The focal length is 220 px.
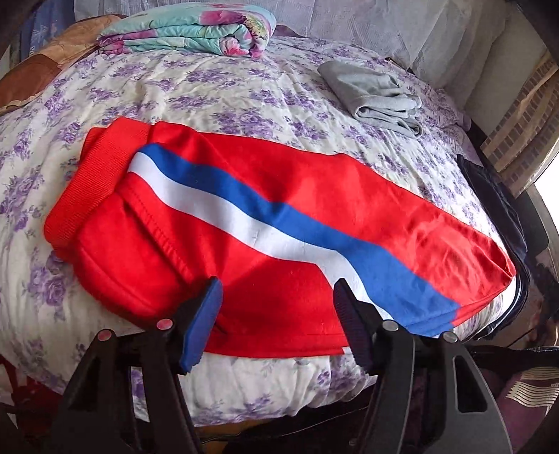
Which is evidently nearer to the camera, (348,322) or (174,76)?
(348,322)

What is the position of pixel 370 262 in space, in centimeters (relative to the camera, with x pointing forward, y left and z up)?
(16.9, -7.5, -2.9)

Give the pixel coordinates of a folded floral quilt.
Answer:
(193,28)

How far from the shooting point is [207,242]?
0.117 meters

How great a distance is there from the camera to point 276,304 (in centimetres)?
11.9

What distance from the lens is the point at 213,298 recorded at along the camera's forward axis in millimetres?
98

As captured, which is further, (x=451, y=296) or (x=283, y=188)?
(x=451, y=296)

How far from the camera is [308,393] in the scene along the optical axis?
119 mm

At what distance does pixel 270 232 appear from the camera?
0.140 m

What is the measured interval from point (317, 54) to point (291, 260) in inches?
30.23

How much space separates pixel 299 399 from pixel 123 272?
0.138 m

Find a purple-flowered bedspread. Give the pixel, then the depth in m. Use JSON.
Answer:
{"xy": [243, 95], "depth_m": 0.258}

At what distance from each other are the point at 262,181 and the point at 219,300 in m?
0.089

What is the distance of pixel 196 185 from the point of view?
0.418 ft

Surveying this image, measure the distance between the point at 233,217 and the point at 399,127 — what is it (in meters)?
0.455

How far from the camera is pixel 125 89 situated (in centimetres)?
20.7

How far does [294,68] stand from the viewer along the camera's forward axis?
1.391ft

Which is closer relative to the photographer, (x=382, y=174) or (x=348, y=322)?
(x=348, y=322)

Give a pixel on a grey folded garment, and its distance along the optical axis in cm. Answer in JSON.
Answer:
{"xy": [377, 95], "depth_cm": 34.8}

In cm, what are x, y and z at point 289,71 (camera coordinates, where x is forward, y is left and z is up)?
(39.5, -2.3, 34.5)
